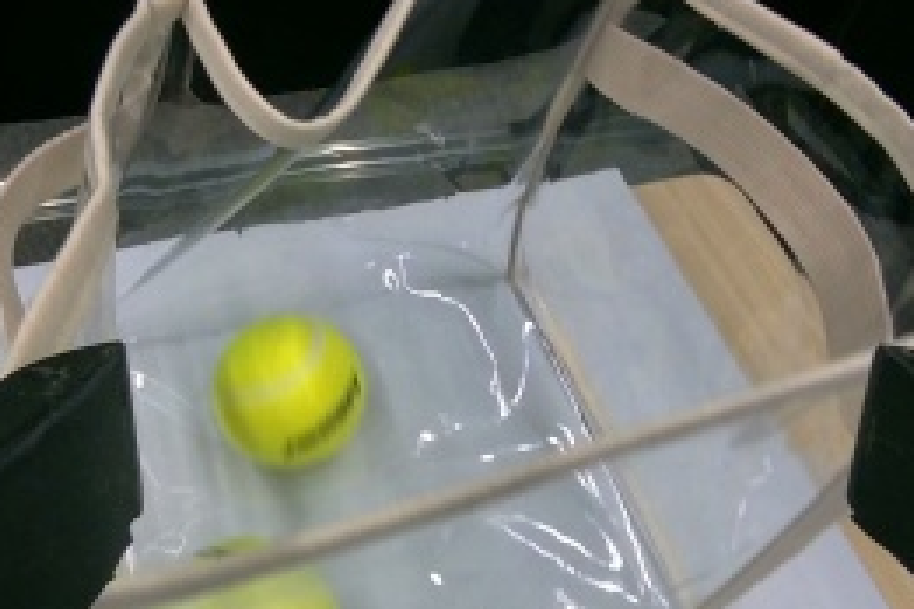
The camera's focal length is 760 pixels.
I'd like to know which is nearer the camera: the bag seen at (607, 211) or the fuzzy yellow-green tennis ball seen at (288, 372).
fuzzy yellow-green tennis ball
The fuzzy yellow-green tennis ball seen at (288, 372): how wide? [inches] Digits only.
2.6
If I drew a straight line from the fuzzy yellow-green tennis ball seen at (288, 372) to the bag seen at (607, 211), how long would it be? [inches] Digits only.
9.7
